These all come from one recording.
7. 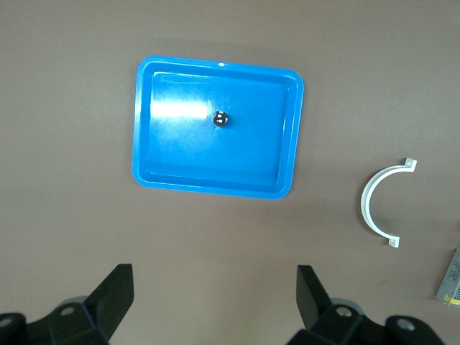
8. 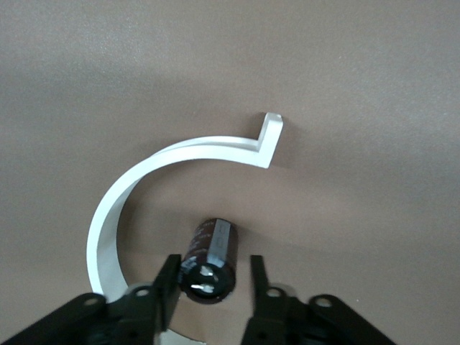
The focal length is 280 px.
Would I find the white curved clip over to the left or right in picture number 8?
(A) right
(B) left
(B)
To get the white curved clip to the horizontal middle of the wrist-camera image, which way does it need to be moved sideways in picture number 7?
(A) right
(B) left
(B)
